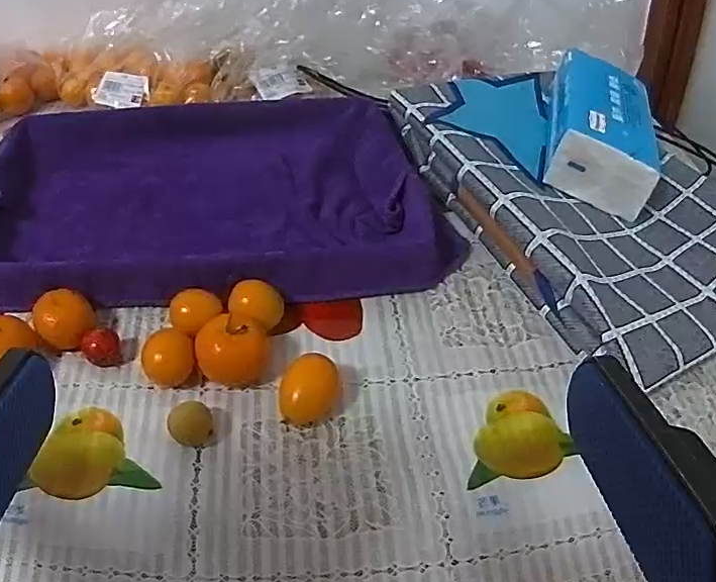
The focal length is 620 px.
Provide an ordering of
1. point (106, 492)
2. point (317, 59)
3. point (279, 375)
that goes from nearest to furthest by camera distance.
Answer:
point (106, 492), point (279, 375), point (317, 59)

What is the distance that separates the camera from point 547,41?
63.5 cm

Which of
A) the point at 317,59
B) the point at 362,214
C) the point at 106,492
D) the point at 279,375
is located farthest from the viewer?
the point at 317,59

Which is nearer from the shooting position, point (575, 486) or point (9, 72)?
point (575, 486)

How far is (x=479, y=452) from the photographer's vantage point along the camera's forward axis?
33.8cm

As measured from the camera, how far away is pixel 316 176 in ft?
1.62

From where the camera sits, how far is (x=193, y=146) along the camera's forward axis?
1.731 ft

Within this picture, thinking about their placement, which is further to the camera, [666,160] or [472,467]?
[666,160]

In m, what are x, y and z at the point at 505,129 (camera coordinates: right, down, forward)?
(0.129, -0.136, 0.514)

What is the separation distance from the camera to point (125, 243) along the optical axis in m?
0.43

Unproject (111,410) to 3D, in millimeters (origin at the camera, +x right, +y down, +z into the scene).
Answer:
(-141, 74, 339)

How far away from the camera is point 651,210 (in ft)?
1.58

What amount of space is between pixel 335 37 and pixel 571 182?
0.954 feet

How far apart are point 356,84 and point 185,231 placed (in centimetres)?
23.7

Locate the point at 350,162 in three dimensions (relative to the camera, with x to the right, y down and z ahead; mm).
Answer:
(-6, -107, 511)

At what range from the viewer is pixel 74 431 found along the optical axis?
324 millimetres

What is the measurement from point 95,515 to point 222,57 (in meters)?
0.47

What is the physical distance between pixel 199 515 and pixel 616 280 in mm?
301

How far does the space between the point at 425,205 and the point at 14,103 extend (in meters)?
0.44

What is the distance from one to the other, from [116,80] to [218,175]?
0.18 meters

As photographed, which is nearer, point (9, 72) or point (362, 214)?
point (362, 214)

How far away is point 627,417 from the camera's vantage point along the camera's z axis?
0.313 feet

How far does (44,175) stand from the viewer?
48.4 centimetres
